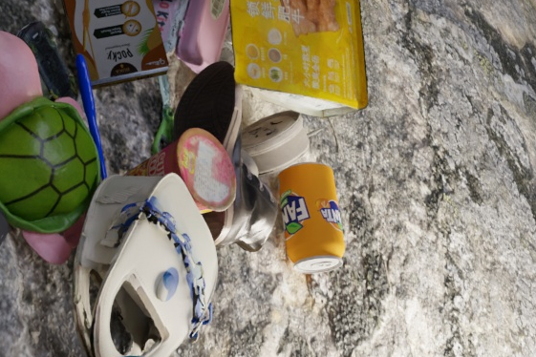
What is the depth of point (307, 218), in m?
1.179
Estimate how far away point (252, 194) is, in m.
1.045
